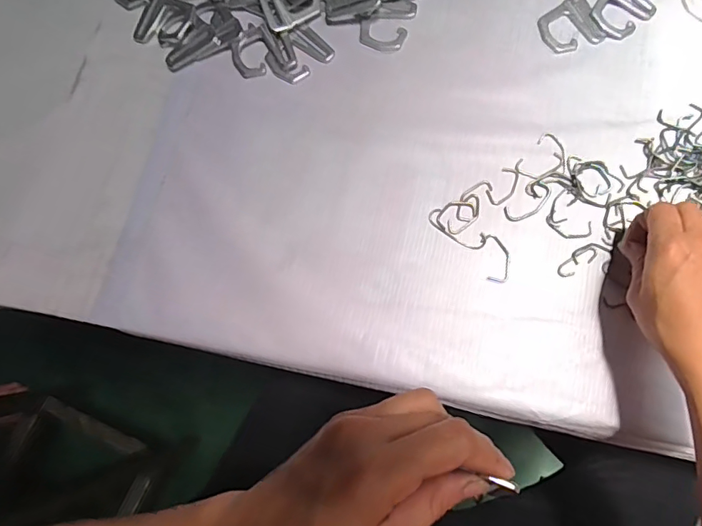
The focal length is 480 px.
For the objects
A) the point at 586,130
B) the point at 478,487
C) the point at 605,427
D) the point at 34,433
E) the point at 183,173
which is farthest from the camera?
the point at 34,433

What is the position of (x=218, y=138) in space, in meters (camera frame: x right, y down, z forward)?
(-0.106, -0.103, 0.406)

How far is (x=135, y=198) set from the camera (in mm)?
412

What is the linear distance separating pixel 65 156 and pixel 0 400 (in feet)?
2.891

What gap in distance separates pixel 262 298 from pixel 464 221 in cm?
16.6

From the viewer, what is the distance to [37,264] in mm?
412

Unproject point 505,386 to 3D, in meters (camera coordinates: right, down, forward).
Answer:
(0.114, 0.091, 0.341)

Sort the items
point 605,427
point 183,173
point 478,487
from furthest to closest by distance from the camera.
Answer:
point 183,173 → point 605,427 → point 478,487

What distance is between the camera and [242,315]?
37.5 cm

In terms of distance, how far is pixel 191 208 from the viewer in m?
0.399

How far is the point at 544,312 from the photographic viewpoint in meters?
0.346

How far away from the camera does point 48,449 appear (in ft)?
3.531

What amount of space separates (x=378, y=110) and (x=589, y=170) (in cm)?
17.9

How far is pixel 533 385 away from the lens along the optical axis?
33.8 cm

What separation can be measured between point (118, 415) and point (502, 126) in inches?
44.41

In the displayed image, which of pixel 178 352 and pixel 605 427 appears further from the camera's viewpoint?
pixel 178 352

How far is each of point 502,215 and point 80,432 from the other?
3.509 ft

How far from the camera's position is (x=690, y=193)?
34.6 centimetres

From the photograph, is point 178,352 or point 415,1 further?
point 178,352

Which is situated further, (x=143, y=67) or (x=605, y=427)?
(x=143, y=67)

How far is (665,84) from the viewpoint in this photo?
367 mm

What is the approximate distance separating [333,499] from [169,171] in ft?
1.029

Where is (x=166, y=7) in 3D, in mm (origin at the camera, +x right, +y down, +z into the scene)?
(-158, -225, 437)
